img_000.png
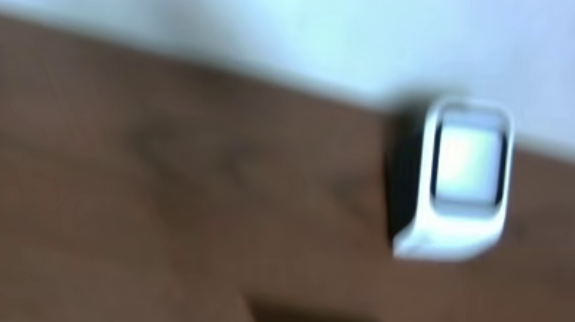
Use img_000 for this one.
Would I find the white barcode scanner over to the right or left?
right
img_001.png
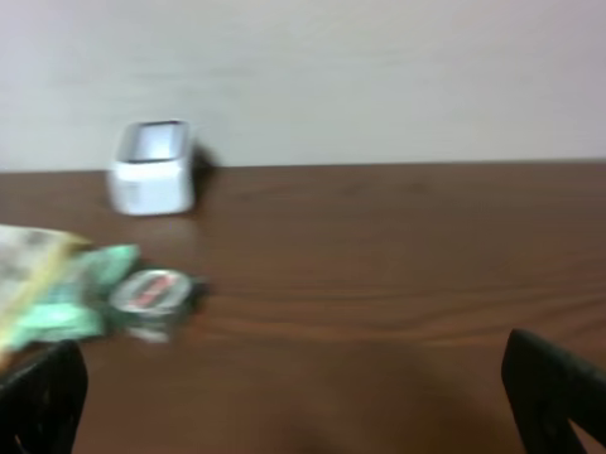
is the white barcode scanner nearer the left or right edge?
left
